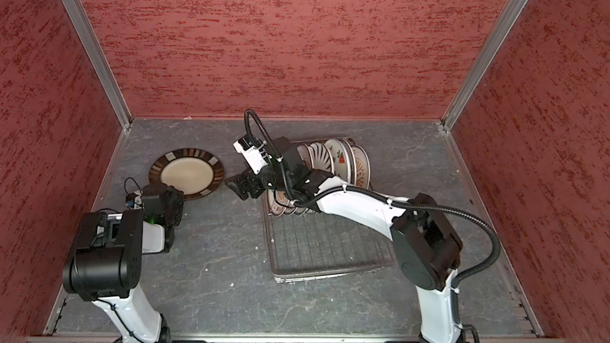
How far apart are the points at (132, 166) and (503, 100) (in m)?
1.17
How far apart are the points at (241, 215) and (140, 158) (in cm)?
41.3
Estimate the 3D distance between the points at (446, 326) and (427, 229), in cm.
18.9
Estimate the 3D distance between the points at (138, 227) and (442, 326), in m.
0.56
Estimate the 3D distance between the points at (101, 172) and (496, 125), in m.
1.26
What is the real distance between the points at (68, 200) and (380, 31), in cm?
101.8
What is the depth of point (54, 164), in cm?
86.9
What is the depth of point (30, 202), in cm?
77.3
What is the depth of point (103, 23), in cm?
99.4
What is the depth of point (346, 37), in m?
1.01
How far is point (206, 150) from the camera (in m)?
1.14
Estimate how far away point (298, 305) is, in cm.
83.0
